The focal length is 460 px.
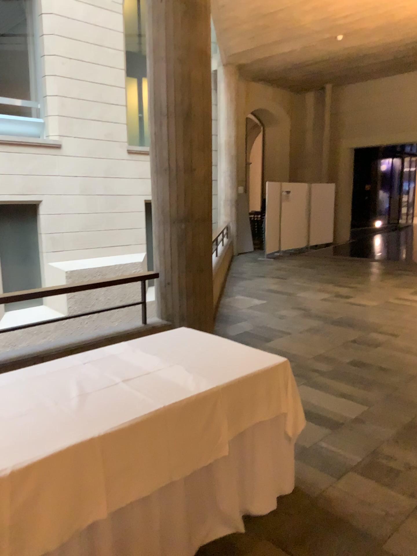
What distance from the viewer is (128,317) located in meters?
3.88

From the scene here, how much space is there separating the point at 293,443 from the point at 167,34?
3168 mm

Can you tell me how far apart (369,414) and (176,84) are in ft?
9.68

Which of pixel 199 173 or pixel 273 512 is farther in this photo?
pixel 199 173

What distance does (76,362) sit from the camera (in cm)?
240

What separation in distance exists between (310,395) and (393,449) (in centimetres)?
89

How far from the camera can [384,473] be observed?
8.68 ft

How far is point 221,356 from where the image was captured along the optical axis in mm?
2486

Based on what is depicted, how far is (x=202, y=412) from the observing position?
1995 millimetres

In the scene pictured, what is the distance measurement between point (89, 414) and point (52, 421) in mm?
138

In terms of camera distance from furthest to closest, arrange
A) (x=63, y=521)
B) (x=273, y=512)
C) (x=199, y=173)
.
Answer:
1. (x=199, y=173)
2. (x=273, y=512)
3. (x=63, y=521)

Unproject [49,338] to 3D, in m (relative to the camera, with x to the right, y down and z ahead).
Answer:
(-1.16, 0.49, 3.39)

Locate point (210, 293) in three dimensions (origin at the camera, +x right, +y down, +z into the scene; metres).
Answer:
(0.03, 0.20, 4.38)

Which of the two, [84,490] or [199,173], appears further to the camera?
[199,173]

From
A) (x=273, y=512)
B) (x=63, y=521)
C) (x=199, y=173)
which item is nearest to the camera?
(x=63, y=521)

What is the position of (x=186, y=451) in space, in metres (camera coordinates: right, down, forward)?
(-0.09, 0.76, 1.94)

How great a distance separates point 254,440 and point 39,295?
184cm

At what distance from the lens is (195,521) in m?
2.03

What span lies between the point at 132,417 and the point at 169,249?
7.46ft

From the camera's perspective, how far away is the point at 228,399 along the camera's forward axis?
211 centimetres

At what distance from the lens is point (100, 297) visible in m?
3.66

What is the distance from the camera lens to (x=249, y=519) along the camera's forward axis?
7.54 feet
